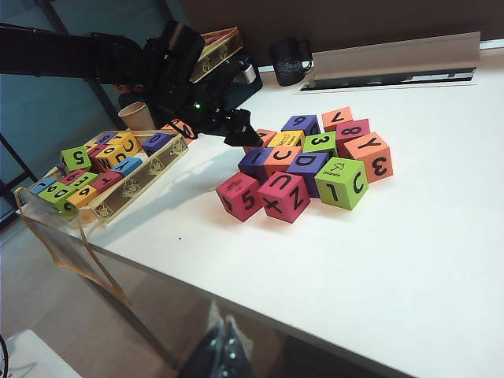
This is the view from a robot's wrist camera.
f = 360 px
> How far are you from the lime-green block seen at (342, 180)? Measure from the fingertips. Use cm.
40.8cm
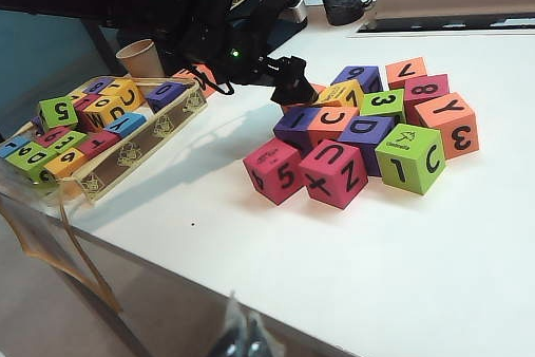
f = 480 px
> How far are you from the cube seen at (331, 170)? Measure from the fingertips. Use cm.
41.5cm
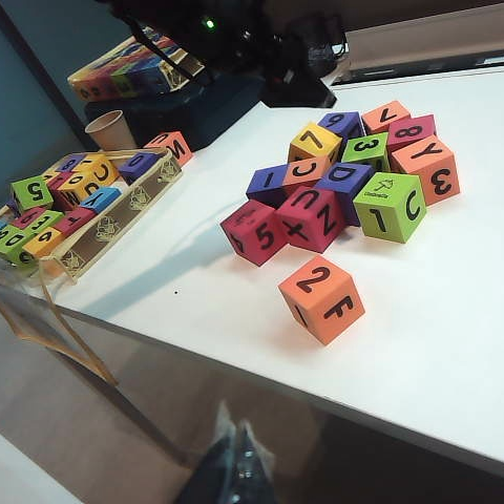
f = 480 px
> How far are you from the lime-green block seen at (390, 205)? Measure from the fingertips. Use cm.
40.0cm
